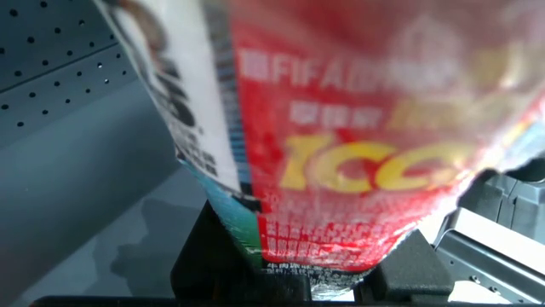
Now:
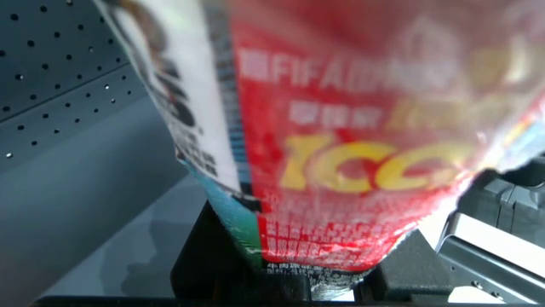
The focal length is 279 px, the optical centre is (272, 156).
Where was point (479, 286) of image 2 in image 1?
[477, 281]
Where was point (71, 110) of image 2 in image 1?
[61, 89]
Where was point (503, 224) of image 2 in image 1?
[504, 219]
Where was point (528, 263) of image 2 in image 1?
[526, 258]
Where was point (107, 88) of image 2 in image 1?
[100, 67]
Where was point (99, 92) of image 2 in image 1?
[91, 71]
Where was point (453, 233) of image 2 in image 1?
[453, 227]
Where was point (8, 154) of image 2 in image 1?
out of view
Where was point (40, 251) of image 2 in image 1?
[28, 240]
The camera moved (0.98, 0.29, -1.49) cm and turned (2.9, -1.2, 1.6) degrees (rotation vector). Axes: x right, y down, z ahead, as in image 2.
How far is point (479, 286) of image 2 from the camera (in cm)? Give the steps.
Same point in image 1: (477, 281)
Lens distortion: small
Without the rotation = (477, 281) rotated by (-2.9, 1.2, -1.6) degrees = (495, 294)
Shift in x = 495 - 479 = 16 px
Pixels from centre = 495 - 272 = 223 px
Depth = (focal length × move right - pixels from centre × move ahead) / shift = (279 × 0.98 - 223 × (-1.49)) / 16 = (273.42 - (-332.27)) / 16 = 605.69 / 16 = 37.9 cm
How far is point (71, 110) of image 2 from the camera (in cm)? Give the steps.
Same point in image 1: (61, 89)
Lens distortion: small
Without the rotation = (61, 89) rotated by (-2.9, 1.2, -1.6) degrees = (71, 110)
Shift in x = 71 - 71 = 0 px, too small to triangulate
Depth ≈ 32.4 cm
